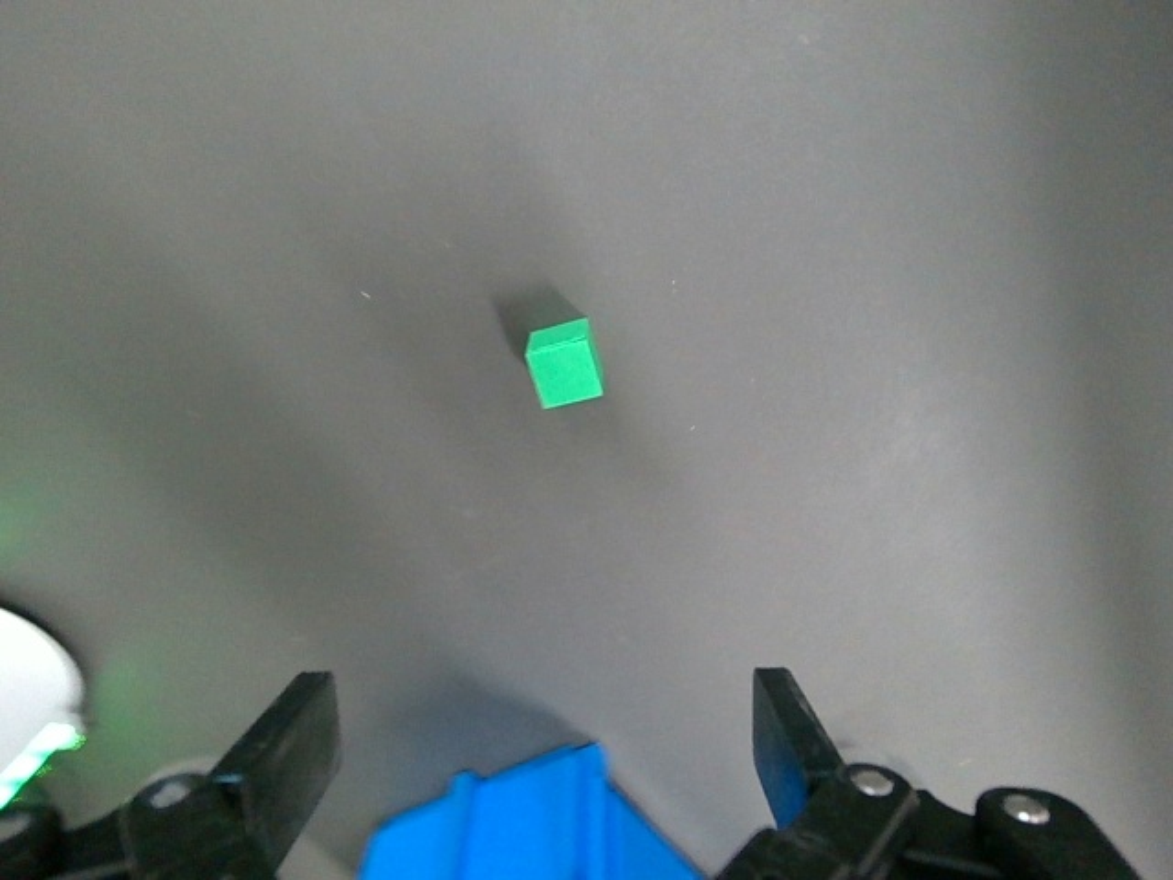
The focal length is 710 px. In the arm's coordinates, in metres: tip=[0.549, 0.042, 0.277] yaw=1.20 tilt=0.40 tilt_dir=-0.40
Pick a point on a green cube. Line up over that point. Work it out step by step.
Green cube: pixel (563, 363)
Spot straight below the gripper: (575, 335)
Offset right in the picture ≈ -0.008 m
Offset up in the picture ≈ -0.014 m
Picture right, in the arm's axes = (cos(yaw), sin(yaw)) = (cos(1.20), sin(1.20)) = (0.362, 0.932)
Picture up, in the arm's axes = (-sin(yaw), cos(yaw)) = (-0.932, 0.362)
Move = offset right × picture right + offset up × picture up = -0.008 × (0.362, 0.932) + (-0.014) × (-0.932, 0.362) = (0.010, -0.013) m
Target = tip + move = (0.549, 0.042) + (0.010, -0.013) = (0.559, 0.029) m
Length of the move = √(0.010² + (-0.013)²) = 0.016 m
Lined up before moving (within 0.02 m)? 0.016 < 0.02, so yes
